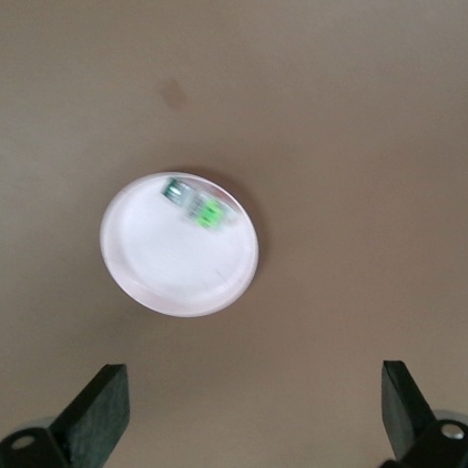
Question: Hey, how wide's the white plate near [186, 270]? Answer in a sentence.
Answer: The true width of the white plate near [186, 270] is 19.1 cm.

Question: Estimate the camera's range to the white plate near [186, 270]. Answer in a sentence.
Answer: The white plate near [186, 270] has a depth from the camera of 54.2 cm.

